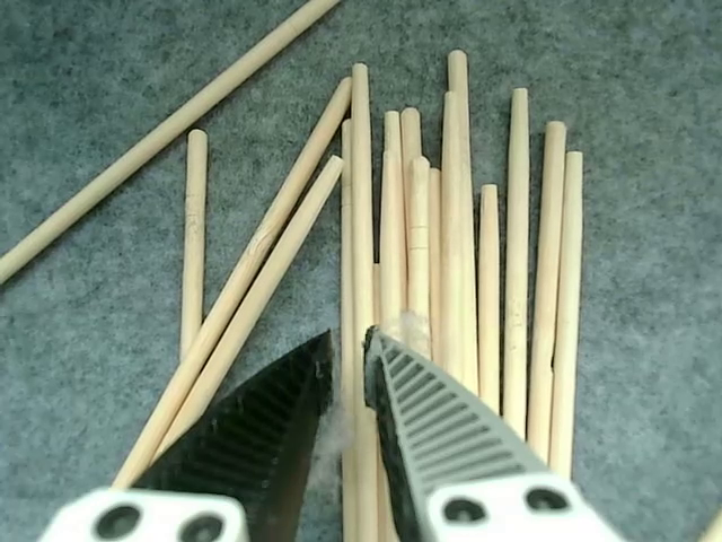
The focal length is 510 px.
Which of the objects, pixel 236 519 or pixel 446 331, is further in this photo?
pixel 446 331

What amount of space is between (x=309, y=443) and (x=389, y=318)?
1.46 inches

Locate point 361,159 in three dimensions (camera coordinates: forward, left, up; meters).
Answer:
(0.137, -0.002, 0.028)

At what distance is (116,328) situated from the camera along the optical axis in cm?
14.0

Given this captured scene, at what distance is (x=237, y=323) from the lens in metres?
0.13

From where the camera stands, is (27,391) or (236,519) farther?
(27,391)

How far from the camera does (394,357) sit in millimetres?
115

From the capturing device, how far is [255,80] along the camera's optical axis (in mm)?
147

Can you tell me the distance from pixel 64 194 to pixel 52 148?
0.046 ft

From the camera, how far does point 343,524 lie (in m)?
0.13

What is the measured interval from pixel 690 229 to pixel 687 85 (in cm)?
4.0

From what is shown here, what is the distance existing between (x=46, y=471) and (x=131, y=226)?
0.224ft

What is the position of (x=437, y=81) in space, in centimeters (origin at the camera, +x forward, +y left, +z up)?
(14.4, -2.3, 5.1)

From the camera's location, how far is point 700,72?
0.465 ft

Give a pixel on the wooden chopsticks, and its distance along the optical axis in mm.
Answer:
(451,226), 134 mm

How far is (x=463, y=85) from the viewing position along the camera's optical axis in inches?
5.53

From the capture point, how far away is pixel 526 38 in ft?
0.47
